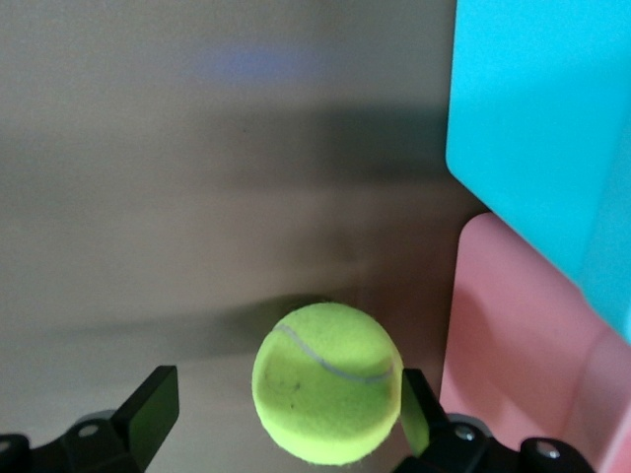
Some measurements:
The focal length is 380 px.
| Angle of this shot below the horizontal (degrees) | 63 |
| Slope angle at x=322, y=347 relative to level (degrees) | 62 |
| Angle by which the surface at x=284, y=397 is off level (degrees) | 52 |
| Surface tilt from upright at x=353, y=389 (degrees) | 50 |
